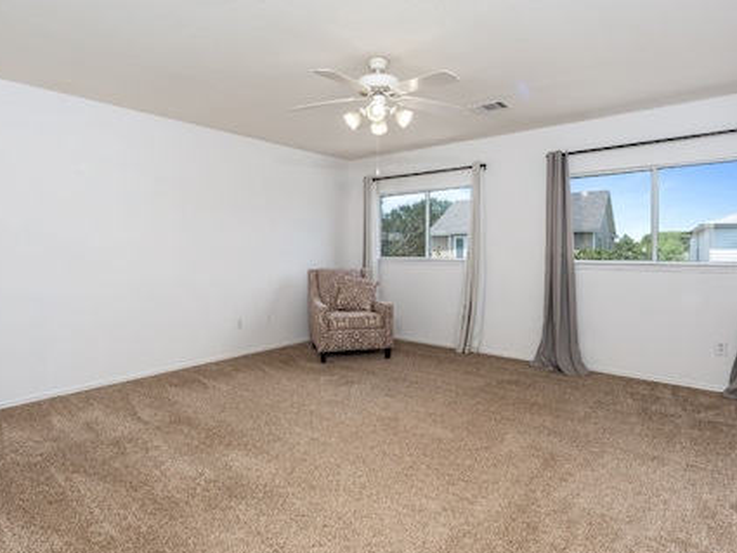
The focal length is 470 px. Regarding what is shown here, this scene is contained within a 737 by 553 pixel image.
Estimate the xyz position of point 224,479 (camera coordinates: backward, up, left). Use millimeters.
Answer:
(-2546, -1072, 768)

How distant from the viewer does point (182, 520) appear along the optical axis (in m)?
2.16

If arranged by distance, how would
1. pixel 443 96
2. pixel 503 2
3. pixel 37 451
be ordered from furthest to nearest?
pixel 443 96
pixel 37 451
pixel 503 2

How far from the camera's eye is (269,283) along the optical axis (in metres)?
5.66

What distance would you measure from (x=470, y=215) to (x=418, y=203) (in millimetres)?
959

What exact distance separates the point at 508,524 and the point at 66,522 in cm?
197

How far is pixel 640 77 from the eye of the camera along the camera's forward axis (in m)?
3.45

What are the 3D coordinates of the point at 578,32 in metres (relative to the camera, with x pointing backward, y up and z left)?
(-2.71, 1.44, -1.23)

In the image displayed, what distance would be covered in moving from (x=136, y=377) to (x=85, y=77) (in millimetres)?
2609

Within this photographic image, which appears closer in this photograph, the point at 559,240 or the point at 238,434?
the point at 238,434

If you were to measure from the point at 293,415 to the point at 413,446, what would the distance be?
0.99m

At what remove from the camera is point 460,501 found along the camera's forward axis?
7.69 ft

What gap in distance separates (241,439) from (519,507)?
67.6 inches

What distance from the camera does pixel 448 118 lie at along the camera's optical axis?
14.8ft

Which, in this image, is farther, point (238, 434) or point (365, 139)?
point (365, 139)

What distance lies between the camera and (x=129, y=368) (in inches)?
172

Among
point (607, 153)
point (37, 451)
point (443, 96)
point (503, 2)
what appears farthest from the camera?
point (607, 153)

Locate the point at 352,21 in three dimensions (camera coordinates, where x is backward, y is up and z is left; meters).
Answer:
(-2.55, 1.42, 0.09)

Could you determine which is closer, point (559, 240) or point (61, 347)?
point (61, 347)

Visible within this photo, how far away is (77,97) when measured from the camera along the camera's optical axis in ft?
12.7

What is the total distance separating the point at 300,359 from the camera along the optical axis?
16.9 ft

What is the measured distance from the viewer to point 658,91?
149 inches

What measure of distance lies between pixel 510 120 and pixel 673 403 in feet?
9.37
